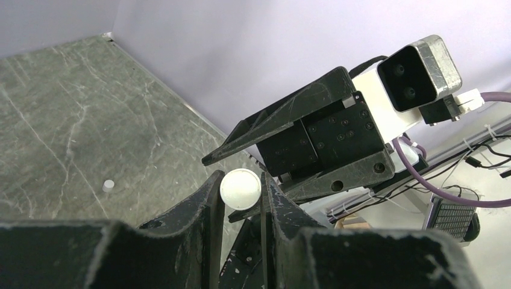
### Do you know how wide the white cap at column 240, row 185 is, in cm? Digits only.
1.8

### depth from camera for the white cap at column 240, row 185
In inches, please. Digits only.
4.4

